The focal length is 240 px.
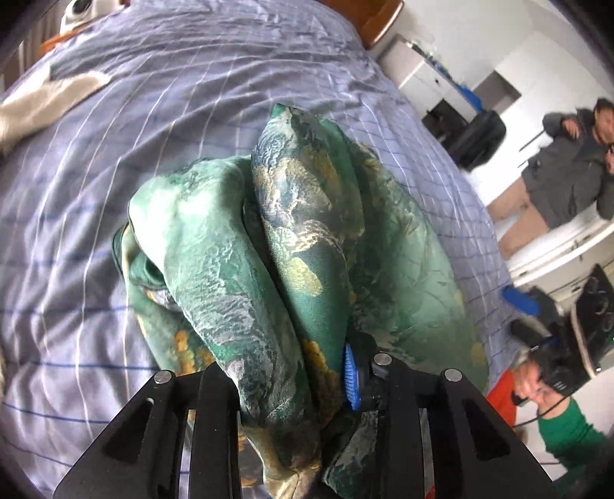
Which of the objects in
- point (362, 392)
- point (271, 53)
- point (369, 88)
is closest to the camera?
point (362, 392)

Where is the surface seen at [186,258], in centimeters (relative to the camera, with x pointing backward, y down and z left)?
(-8.8, 0.2, 4.9)

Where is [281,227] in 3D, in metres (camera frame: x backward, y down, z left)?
(-0.098, -0.011, 0.010)

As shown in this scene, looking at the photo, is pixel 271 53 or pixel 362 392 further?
pixel 271 53

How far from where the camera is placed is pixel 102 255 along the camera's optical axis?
152 mm

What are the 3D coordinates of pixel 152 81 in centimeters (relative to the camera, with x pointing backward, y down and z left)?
(-25.4, -28.9, 25.8)

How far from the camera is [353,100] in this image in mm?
551

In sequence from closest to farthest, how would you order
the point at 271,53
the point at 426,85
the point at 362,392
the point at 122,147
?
the point at 362,392, the point at 122,147, the point at 271,53, the point at 426,85

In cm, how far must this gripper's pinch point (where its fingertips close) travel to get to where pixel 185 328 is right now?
7.8

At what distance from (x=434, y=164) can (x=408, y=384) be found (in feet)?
2.395

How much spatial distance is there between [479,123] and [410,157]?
1.499 m

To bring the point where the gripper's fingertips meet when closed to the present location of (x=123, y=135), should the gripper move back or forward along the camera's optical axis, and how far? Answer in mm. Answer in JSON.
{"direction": "forward", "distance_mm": 65}

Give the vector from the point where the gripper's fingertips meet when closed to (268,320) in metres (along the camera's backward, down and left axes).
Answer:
(0.048, -0.011, 0.013)

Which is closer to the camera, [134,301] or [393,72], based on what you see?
[134,301]

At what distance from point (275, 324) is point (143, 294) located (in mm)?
112

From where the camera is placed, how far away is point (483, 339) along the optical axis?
37.2 cm

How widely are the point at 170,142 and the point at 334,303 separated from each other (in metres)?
0.268

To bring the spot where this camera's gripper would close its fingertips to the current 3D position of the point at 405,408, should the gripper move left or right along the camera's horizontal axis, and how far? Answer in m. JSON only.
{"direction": "right", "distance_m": 0.028}

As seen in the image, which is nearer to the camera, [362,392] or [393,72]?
[362,392]

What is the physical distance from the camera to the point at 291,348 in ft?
0.278

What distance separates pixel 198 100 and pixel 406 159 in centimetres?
48.7

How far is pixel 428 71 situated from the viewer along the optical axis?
108.4 centimetres

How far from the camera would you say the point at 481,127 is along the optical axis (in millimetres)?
1278

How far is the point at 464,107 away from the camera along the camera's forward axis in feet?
4.425

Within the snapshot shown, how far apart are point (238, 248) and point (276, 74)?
55.2 cm

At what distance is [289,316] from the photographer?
0.091 m

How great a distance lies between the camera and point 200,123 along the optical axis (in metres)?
0.262
